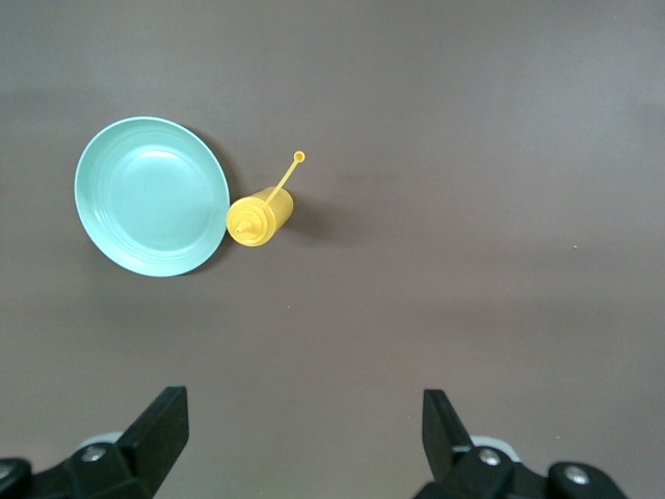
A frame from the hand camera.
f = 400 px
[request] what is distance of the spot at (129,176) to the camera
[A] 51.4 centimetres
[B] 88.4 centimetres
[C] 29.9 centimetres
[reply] [A] 51.4 centimetres
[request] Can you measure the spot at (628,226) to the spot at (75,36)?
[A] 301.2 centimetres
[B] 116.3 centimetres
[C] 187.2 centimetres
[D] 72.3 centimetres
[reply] [D] 72.3 centimetres
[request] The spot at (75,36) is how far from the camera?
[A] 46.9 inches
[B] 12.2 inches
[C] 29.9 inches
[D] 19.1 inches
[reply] [D] 19.1 inches
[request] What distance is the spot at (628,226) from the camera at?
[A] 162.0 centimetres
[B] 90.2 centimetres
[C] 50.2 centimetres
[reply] [C] 50.2 centimetres
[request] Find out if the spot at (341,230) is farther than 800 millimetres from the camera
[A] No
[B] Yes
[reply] [A] No
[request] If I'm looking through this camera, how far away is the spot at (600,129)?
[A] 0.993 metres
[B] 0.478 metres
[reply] [B] 0.478 metres
